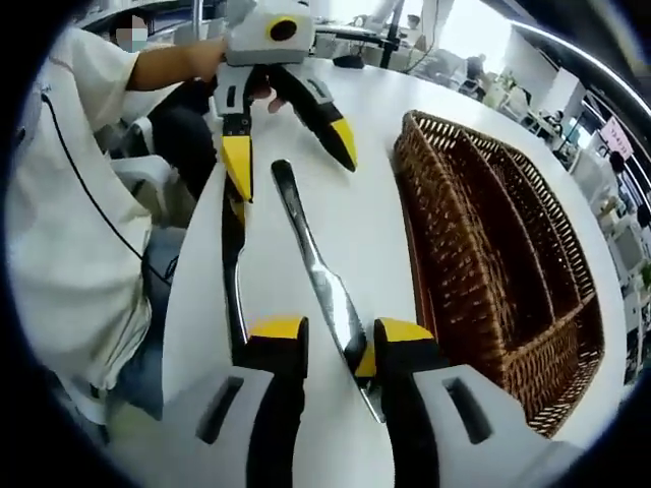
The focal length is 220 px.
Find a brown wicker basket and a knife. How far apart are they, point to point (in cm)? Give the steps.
Brown wicker basket: at (458, 175), depth ≈ 22.7 cm
Knife: at (342, 319), depth ≈ 12.7 cm
Gap in the image plane ≈ 18.8 cm
Depth gap = 22.7 - 12.7 = 10.0 cm
Distance = √(gap in the image plane² + depth gap²) = √(18.8² + 10.0²) = 21.3 cm
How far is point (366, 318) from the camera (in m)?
0.130
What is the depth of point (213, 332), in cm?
10.7
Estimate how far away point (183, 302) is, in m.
0.113
